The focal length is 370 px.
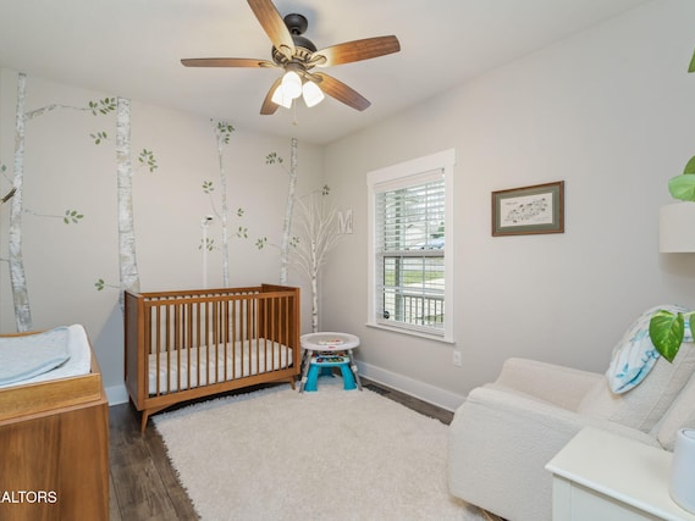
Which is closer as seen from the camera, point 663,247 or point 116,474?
point 663,247

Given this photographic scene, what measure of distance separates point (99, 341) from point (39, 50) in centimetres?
203

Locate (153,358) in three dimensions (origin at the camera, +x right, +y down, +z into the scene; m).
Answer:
(-1.50, 0.75, 2.82)

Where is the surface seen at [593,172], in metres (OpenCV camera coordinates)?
(1.36, -0.49, 2.10)

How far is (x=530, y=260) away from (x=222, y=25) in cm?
227

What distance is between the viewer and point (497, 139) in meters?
2.53

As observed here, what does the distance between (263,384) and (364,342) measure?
3.34 feet

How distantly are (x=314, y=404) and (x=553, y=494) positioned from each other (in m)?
1.98

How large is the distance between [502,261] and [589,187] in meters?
0.67

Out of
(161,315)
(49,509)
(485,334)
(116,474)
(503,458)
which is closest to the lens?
(49,509)

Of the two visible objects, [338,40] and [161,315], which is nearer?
[338,40]

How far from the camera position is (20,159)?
2540 mm

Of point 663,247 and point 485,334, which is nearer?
point 663,247

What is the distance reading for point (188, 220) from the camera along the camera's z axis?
3.26 m

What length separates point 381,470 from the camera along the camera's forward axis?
1970 millimetres

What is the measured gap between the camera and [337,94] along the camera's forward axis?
87.9 inches

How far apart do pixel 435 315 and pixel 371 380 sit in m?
0.93

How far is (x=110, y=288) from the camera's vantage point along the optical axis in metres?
2.90

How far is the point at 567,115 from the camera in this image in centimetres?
220

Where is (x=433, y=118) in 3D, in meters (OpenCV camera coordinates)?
(0.67, -1.11, 2.94)

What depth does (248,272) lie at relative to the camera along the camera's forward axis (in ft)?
11.9

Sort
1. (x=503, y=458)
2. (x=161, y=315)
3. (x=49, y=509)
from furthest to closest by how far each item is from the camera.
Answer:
(x=161, y=315) > (x=503, y=458) > (x=49, y=509)

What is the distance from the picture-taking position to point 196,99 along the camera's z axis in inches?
115
